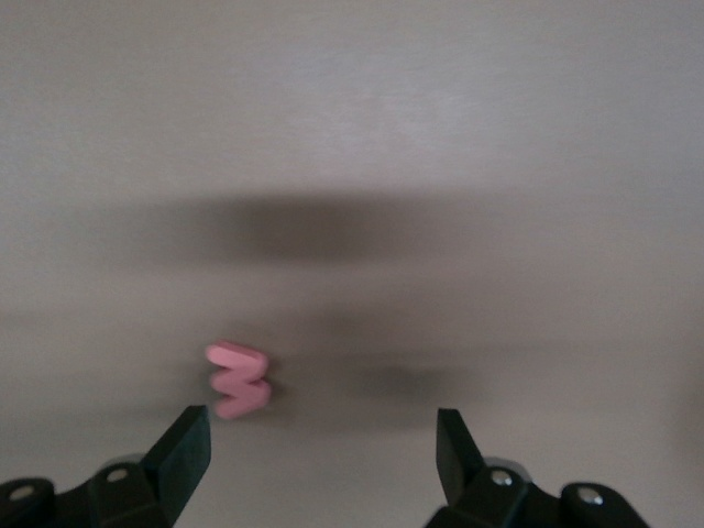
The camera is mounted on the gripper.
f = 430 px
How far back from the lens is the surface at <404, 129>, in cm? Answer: 17.5 cm
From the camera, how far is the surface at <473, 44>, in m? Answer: 0.168 m
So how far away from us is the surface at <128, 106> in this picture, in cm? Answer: 17.5 cm
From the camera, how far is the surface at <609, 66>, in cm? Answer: 16.9 cm
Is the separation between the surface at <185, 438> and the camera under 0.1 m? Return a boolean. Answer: false
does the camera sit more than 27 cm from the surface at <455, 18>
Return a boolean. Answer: false
